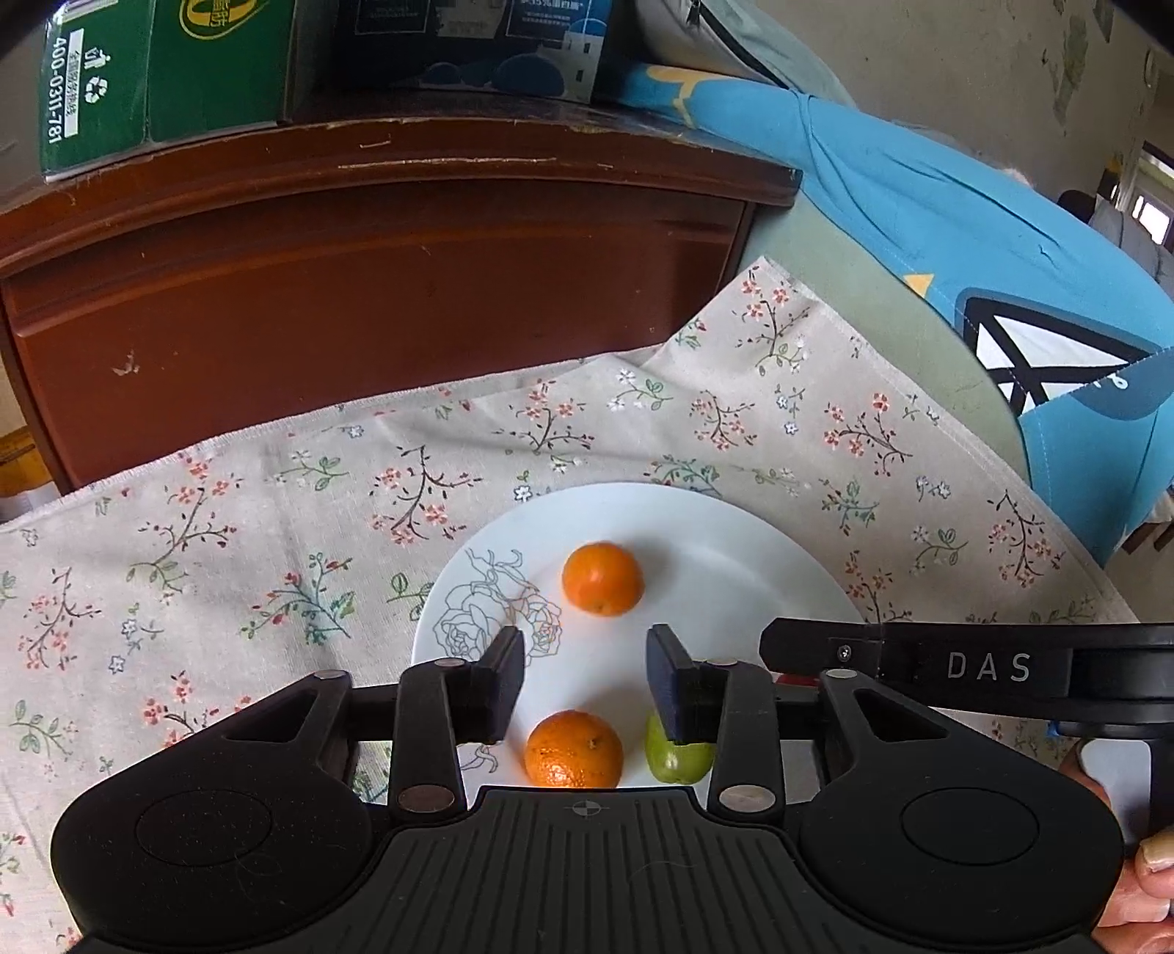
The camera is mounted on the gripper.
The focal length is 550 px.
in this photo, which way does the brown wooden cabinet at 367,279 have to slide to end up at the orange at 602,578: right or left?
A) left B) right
B

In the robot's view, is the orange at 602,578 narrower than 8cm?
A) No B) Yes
B

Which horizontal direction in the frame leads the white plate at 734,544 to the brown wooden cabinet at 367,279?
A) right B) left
B

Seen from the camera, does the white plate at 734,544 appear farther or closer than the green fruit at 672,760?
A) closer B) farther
B

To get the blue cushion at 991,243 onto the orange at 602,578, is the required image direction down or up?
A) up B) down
B

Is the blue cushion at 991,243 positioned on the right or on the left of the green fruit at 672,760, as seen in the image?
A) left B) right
B

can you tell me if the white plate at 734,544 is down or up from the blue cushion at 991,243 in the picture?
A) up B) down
B

